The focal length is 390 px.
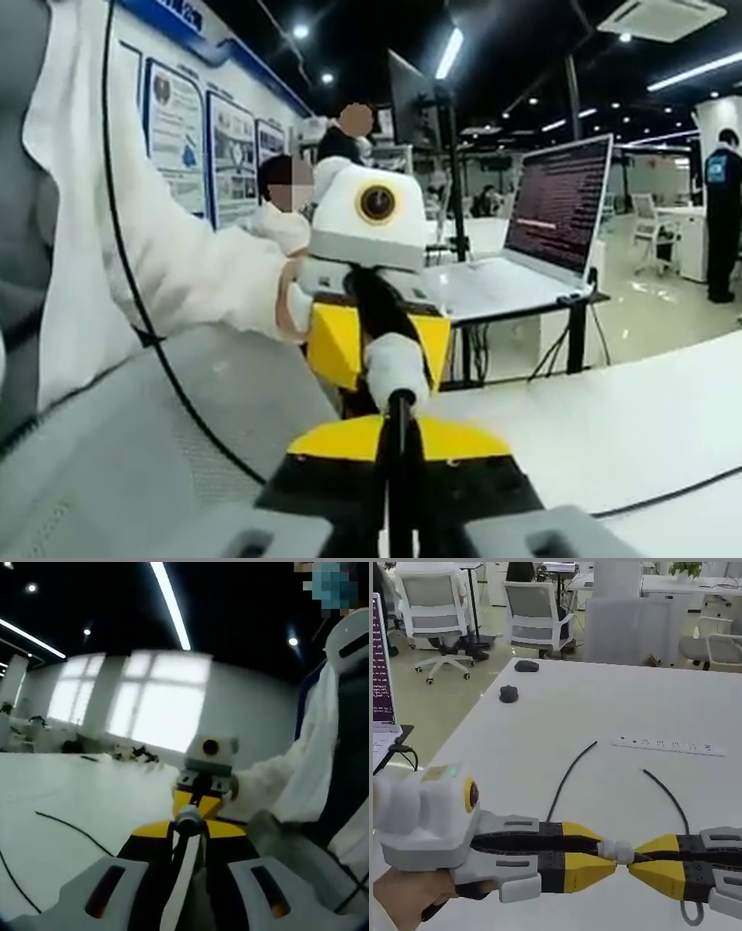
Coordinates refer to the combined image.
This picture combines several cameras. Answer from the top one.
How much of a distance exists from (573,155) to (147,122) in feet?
6.72

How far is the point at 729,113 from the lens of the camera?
3.53 meters

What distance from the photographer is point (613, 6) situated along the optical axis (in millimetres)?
2103

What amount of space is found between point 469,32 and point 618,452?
0.90m

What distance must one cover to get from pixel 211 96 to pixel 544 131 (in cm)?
387.8

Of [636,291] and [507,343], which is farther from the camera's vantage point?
[636,291]

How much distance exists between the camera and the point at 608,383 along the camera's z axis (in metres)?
0.53

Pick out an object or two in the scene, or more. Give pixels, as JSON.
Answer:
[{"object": "black cable", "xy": [401, 530]}]

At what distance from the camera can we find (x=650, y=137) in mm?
4570

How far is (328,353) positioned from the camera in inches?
6.50

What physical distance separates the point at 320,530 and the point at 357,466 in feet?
0.09

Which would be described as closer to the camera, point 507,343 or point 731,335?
point 731,335

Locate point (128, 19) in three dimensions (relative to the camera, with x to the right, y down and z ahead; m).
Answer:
(-1.322, -1.301, 1.440)

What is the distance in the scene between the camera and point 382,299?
0.23 metres

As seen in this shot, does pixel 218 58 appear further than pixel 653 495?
Yes

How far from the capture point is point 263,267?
0.34 meters

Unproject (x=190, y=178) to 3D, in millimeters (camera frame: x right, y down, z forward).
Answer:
(-1159, -611, 2259)

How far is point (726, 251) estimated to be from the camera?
2317mm
